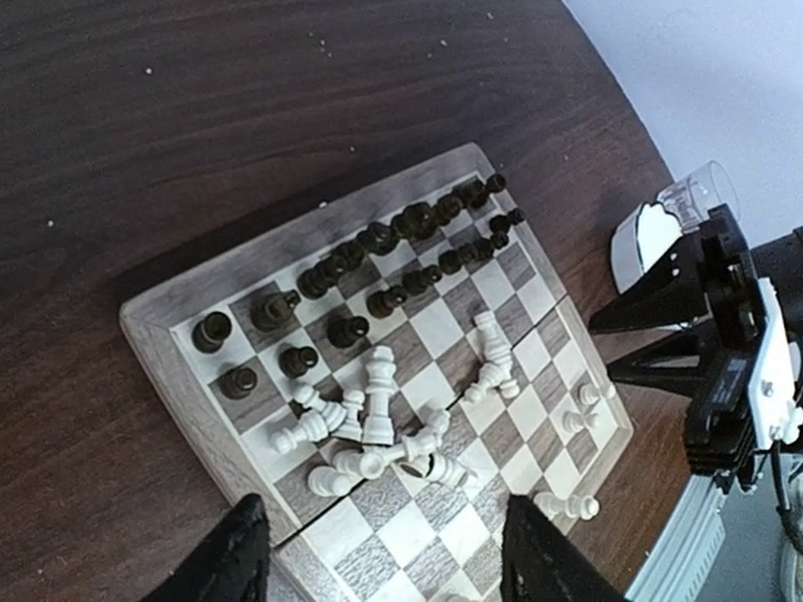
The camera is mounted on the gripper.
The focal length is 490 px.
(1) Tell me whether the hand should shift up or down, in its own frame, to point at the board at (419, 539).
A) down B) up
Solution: A) down
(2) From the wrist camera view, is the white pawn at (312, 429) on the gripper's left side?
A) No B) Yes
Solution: B) Yes
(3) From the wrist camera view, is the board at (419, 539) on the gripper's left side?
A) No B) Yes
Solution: A) No
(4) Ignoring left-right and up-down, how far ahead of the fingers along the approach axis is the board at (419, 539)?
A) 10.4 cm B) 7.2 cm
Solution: A) 10.4 cm
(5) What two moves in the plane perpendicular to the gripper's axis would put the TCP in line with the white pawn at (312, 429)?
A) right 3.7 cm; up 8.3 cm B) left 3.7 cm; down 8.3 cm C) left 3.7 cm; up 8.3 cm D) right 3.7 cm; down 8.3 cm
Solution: B) left 3.7 cm; down 8.3 cm
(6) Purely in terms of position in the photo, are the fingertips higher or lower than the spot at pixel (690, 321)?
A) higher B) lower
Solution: B) lower
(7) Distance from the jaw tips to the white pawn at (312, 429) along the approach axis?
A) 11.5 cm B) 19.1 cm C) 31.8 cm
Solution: A) 11.5 cm
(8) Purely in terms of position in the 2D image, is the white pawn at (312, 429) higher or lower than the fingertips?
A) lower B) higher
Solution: B) higher
